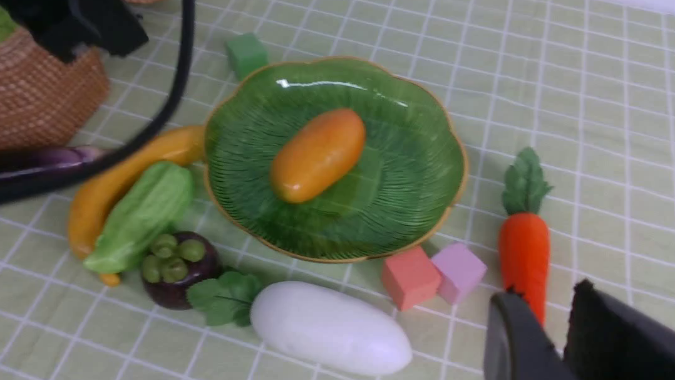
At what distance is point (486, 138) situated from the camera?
608 millimetres

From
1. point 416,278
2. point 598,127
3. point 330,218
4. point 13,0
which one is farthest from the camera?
point 598,127

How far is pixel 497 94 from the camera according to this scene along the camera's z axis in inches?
25.52

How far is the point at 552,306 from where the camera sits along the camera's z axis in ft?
1.622

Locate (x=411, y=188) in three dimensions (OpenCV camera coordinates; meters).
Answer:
(0.073, -0.002, 0.561)

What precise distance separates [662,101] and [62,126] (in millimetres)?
644

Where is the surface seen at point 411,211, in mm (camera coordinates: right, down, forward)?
(71, 20, 541)

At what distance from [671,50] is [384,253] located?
19.17 inches

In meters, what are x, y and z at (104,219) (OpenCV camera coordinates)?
(-0.204, 0.026, 0.494)

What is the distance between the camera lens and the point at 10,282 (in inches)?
18.98

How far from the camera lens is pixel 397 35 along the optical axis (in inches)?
27.59

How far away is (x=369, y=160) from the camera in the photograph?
22.89 inches

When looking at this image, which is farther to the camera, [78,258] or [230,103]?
[230,103]

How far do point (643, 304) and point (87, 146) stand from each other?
20.81 inches

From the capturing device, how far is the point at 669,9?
0.756m

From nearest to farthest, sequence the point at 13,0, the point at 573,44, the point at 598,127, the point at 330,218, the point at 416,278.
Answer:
the point at 13,0 < the point at 416,278 < the point at 330,218 < the point at 598,127 < the point at 573,44

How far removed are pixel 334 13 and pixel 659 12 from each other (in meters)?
0.421

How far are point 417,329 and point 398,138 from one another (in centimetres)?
20.8

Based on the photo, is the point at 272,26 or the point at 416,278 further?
the point at 272,26

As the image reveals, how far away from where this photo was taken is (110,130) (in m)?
0.589

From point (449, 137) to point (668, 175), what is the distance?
0.757 feet

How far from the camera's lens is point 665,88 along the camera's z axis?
66.7 centimetres

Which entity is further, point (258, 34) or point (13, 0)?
point (258, 34)
